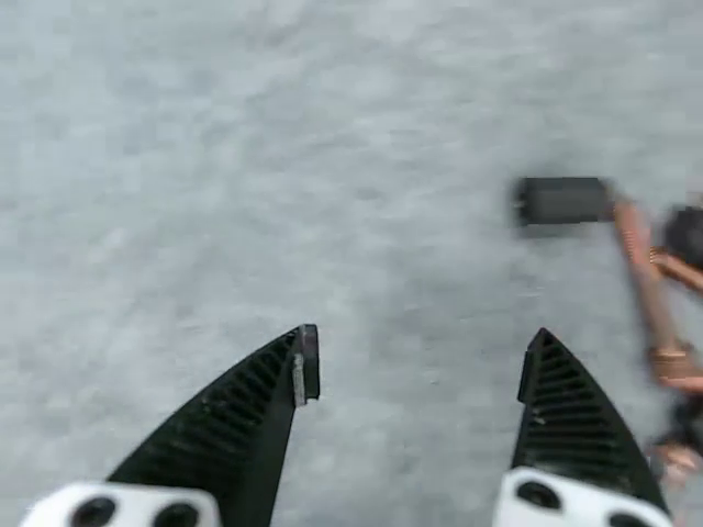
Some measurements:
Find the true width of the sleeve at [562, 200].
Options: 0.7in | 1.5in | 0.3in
0.7in
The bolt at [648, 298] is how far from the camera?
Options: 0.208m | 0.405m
0.208m
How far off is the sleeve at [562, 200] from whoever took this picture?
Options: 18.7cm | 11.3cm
18.7cm
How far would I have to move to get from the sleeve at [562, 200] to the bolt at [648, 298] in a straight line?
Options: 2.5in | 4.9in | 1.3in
2.5in
